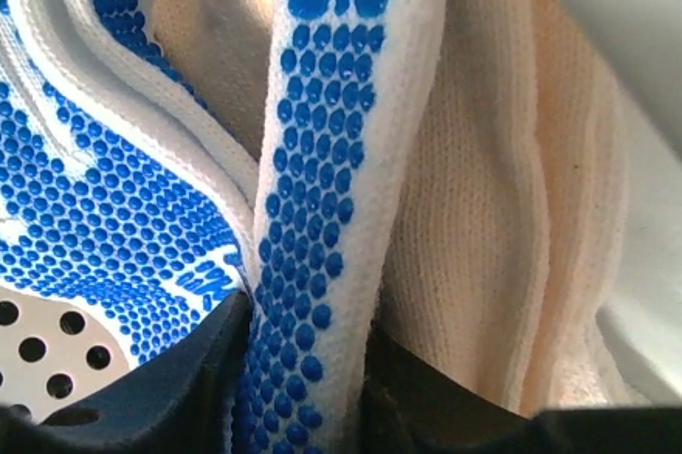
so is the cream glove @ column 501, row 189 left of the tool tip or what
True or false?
False.
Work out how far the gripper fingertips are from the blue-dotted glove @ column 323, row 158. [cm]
Approx. 7.0 centimeters.
